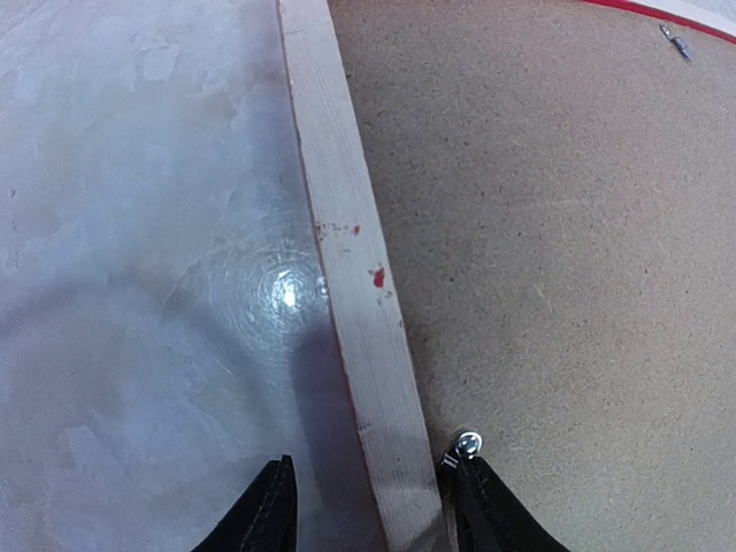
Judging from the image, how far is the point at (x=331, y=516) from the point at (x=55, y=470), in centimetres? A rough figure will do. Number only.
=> 9
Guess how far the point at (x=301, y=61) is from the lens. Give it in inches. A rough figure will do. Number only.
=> 4
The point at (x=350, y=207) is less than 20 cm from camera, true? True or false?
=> True.
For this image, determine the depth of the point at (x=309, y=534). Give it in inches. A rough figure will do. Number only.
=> 4
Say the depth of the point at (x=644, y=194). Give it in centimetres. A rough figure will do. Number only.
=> 12
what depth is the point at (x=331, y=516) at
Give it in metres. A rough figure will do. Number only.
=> 0.10
